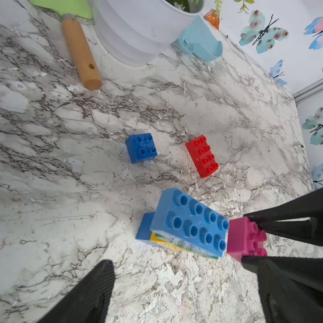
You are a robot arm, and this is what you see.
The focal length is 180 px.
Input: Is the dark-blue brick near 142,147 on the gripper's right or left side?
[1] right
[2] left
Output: [2]
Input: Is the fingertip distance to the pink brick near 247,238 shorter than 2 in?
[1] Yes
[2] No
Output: [2]
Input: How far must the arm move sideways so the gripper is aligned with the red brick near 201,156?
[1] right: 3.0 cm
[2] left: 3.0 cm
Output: [1]
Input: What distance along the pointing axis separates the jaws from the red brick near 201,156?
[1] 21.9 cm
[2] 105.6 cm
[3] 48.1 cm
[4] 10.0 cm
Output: [1]
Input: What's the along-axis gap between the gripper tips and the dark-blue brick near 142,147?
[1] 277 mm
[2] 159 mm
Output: [2]
